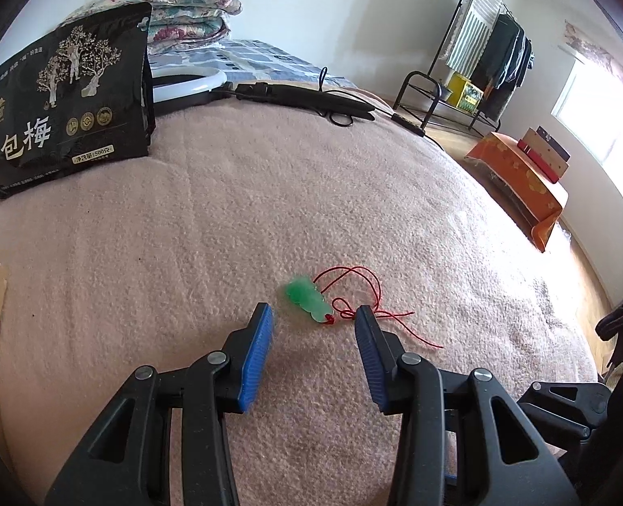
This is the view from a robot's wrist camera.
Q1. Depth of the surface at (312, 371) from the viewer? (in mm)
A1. The depth is 116 mm.

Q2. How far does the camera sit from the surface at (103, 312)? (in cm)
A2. Around 10.0 cm.

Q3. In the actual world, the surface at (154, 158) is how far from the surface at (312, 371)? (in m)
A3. 0.217 m or so.

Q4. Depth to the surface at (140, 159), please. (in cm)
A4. About 18.0 cm.

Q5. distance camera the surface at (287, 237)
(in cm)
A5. The surface at (287, 237) sits about 16.5 cm away.

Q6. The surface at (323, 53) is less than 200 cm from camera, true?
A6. yes

